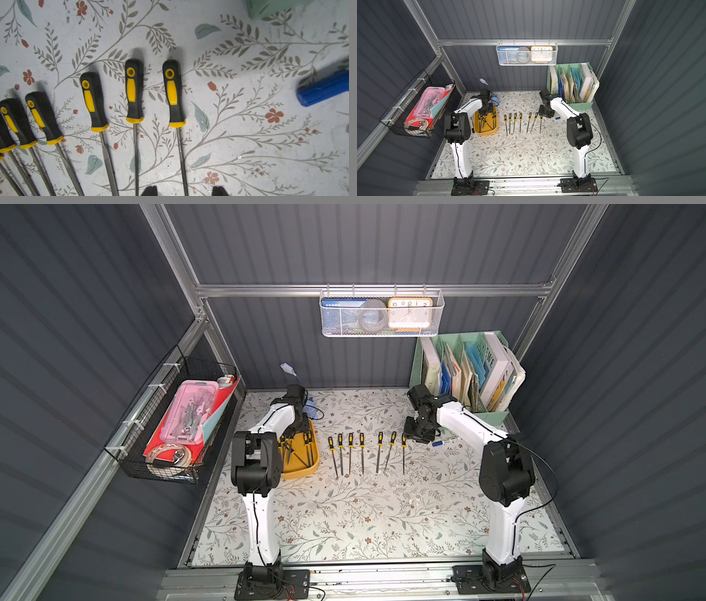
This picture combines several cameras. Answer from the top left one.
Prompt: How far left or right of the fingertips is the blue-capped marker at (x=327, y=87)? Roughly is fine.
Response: 5 in to the right

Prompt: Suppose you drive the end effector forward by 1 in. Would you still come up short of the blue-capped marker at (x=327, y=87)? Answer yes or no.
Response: yes

